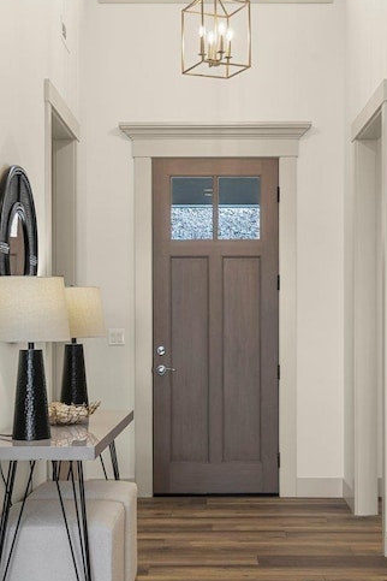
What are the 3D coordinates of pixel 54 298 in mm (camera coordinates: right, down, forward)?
(-508, 31, 3614)

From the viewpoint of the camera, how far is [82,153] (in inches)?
258

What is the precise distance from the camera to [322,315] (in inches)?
262

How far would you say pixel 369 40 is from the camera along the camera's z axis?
562 centimetres

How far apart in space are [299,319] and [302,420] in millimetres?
682

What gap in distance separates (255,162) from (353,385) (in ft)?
5.53

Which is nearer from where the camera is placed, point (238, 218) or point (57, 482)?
point (57, 482)

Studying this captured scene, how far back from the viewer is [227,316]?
6674mm

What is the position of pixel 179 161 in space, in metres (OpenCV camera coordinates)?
(-0.09, -0.87, 6.73)

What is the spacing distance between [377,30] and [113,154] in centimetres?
211

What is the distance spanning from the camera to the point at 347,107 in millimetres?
6484

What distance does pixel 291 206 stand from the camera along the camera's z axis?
6672 mm

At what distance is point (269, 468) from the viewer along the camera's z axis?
6.64 m

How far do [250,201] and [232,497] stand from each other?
2.01m

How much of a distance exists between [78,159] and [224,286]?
4.23 feet

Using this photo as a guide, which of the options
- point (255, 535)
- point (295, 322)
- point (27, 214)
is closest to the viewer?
point (27, 214)

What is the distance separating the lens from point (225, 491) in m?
6.65

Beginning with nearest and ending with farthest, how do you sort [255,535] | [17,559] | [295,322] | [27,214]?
[17,559]
[27,214]
[255,535]
[295,322]

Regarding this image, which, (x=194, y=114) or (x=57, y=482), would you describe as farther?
(x=194, y=114)

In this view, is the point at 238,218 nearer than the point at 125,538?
No

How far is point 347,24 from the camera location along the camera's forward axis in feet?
21.4

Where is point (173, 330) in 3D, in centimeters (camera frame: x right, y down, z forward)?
(-13, 27, 668)

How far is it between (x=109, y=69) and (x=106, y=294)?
1.52 metres
